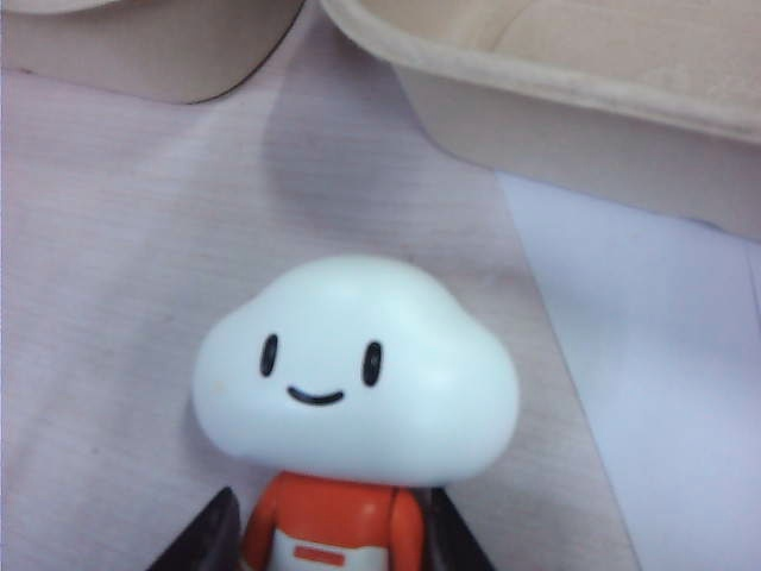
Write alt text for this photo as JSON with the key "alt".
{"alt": "A smiling toy figure with a white cloud-shaped head and a red body on a pale wood-grain table, near beige containers."}
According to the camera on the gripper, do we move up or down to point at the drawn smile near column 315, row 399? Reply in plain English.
Seen from the hand camera, aiming at the drawn smile near column 315, row 399 calls for a shift up.
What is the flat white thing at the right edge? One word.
Paper
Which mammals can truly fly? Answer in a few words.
Only bats
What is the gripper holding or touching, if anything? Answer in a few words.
Possibly the cloud-headed toy's body
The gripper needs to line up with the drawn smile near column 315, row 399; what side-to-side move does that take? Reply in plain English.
For the fingers to line up with the drawn smile near column 315, row 399, the hand should shift 0.2 centimeters to the left.
